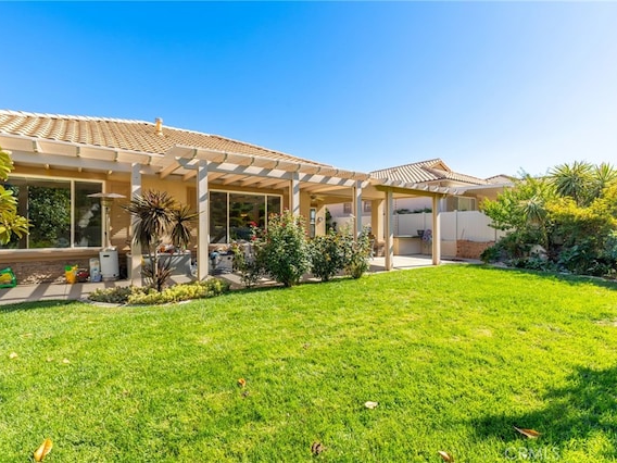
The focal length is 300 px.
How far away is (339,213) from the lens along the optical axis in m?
28.9

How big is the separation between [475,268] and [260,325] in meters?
9.18

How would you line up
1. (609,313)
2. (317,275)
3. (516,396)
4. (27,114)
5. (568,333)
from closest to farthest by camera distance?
(516,396), (568,333), (609,313), (317,275), (27,114)

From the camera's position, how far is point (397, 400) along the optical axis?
2.96 m

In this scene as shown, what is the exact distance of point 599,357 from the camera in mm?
3818

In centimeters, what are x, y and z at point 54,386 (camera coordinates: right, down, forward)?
(-269, 164, 335)

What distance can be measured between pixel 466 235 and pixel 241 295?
13.6 m

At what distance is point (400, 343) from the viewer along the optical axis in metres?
4.29

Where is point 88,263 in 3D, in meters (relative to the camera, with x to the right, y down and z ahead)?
(-6.85, 0.99, 9.80)

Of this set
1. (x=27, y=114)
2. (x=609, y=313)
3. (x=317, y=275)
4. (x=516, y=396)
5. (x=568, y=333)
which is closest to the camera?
(x=516, y=396)

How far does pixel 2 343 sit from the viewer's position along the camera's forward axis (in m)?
4.44

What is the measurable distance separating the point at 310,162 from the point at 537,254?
406 inches

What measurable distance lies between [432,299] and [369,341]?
9.69 ft

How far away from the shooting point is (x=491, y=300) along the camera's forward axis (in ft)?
21.4

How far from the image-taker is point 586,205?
11.9 m

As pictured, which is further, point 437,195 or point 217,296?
point 437,195

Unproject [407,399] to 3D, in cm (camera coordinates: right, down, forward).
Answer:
(99, 166, 298)

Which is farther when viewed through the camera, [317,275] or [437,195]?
[437,195]

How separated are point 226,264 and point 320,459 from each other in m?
9.27

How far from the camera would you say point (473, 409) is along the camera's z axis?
2.79 meters

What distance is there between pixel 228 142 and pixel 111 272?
7.63m

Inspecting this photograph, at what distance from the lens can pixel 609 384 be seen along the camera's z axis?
125 inches
